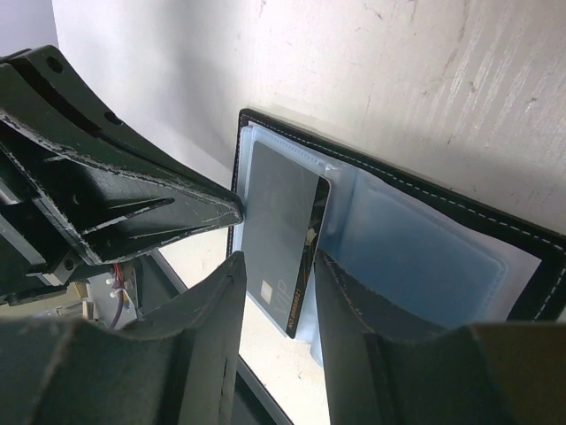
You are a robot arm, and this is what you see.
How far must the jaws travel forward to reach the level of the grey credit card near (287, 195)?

28 millimeters in the pointing direction.

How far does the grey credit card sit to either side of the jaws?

About 3 millimeters to the right, I think.

